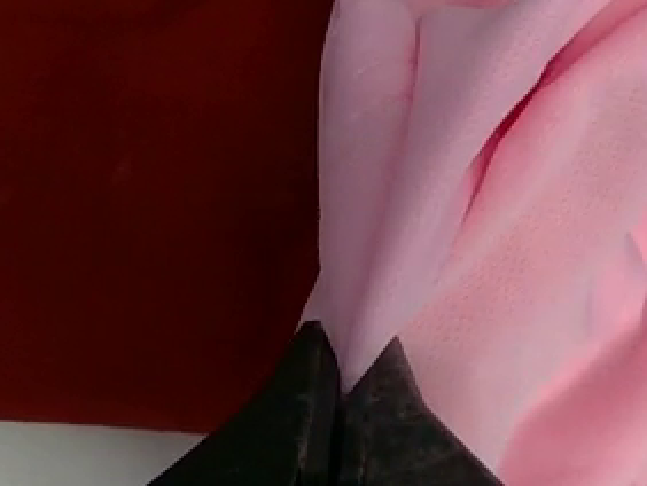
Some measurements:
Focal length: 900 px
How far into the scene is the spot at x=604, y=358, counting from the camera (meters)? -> 0.283
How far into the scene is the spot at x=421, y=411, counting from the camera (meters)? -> 0.101
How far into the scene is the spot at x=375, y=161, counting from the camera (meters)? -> 0.150
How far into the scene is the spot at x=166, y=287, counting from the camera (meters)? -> 0.248
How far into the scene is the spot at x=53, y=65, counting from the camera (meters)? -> 0.233
